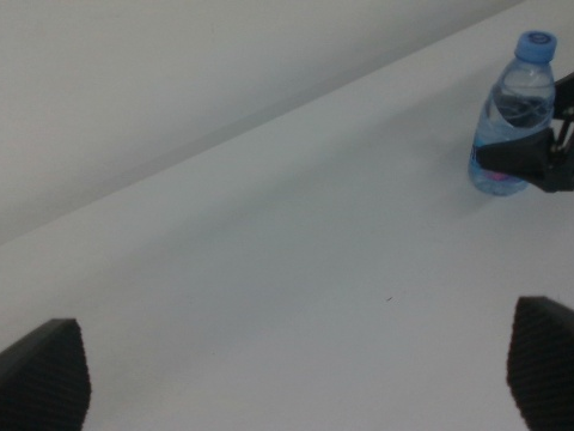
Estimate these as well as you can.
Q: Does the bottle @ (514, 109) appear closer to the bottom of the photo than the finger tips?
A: No
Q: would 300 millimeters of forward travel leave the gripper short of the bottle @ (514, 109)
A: Yes
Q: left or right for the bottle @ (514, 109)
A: right
